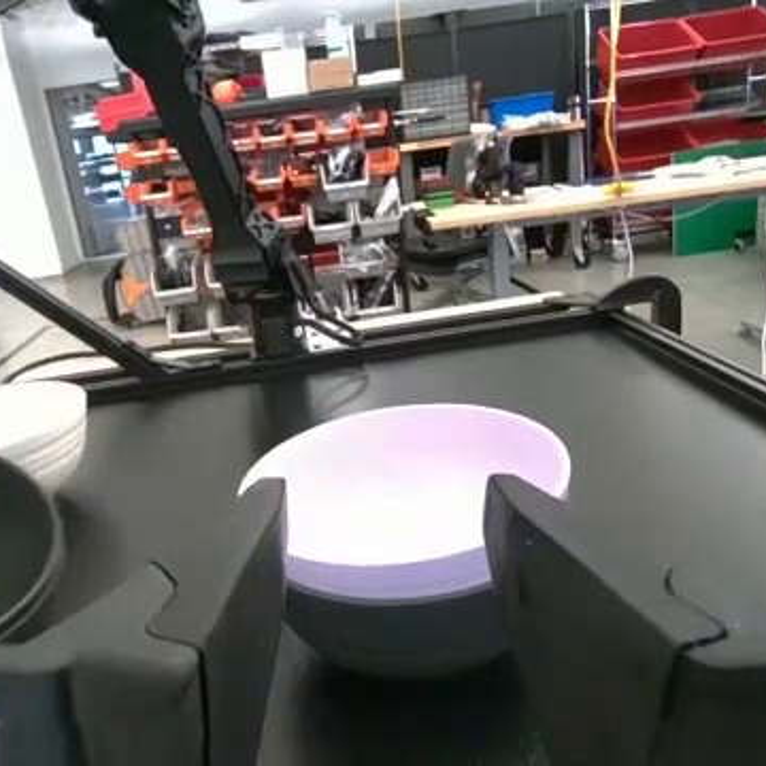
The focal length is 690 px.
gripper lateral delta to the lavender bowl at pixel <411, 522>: 3.7 cm right.
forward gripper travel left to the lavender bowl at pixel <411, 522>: 21.4 cm.
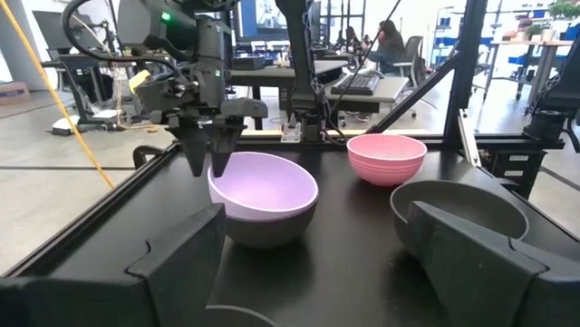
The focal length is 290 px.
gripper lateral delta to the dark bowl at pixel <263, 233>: 4.5 cm left.
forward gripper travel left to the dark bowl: 20.0 cm.
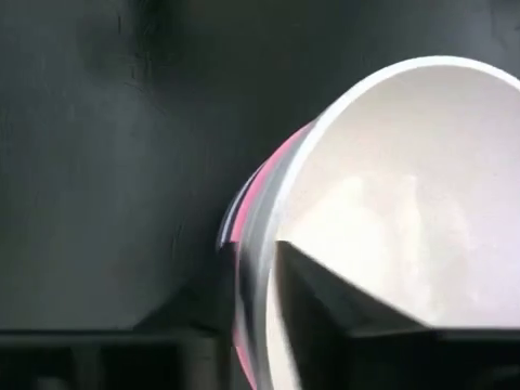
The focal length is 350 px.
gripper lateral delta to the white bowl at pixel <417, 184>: 8.2 cm right.
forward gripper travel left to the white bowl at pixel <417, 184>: 6.3 cm.
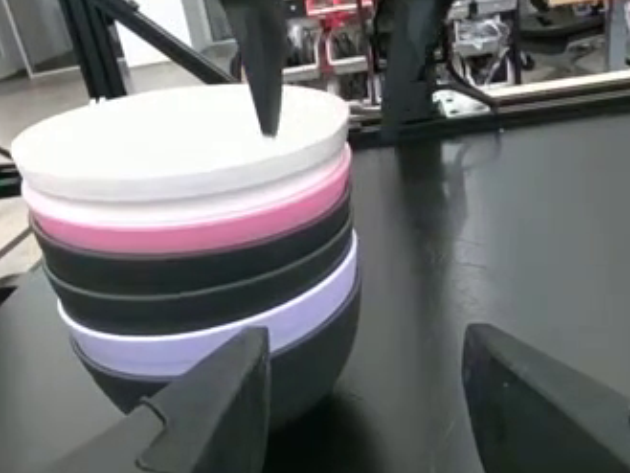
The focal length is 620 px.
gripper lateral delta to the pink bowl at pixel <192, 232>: 5.3 cm left.
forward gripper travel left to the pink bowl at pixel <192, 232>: 12.1 cm.
